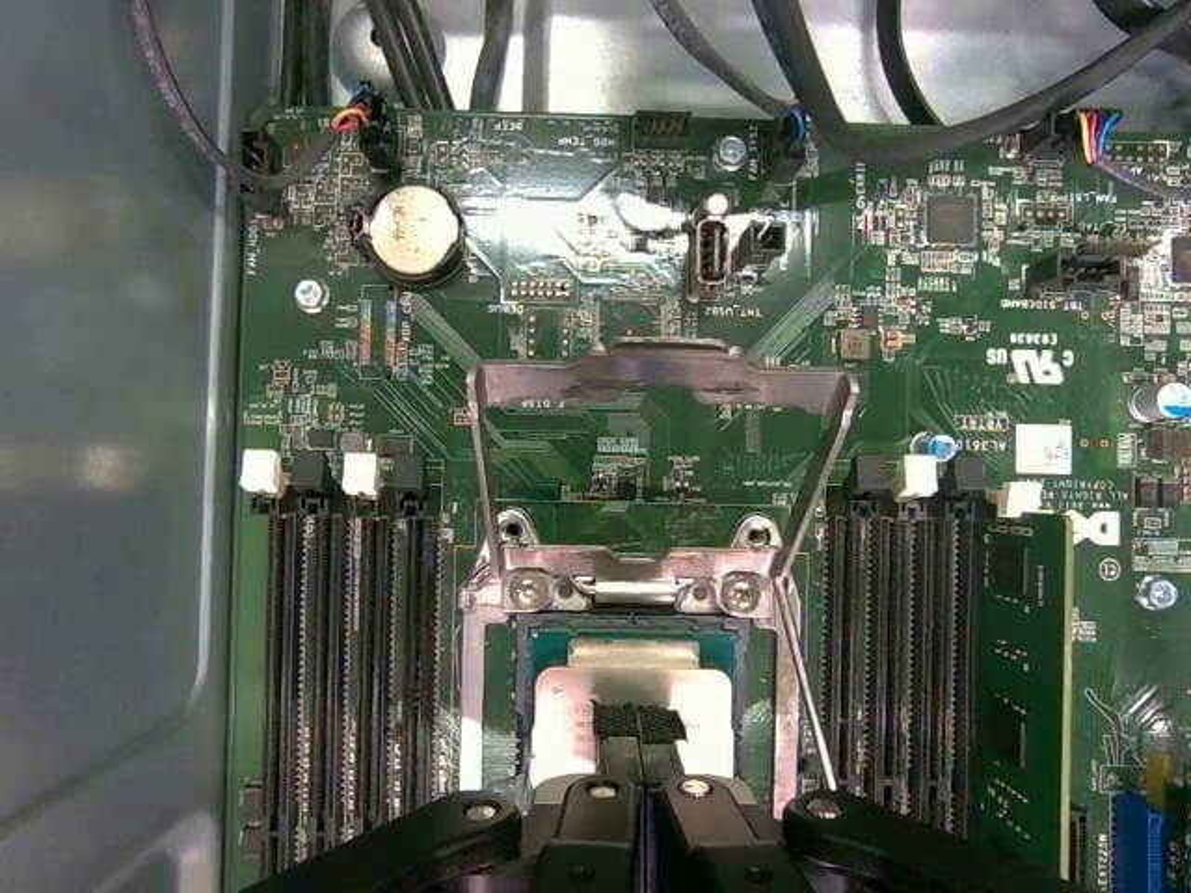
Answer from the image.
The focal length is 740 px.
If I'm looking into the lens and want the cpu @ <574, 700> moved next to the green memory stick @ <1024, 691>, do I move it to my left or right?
left
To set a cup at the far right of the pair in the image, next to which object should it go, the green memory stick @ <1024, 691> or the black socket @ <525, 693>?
the green memory stick
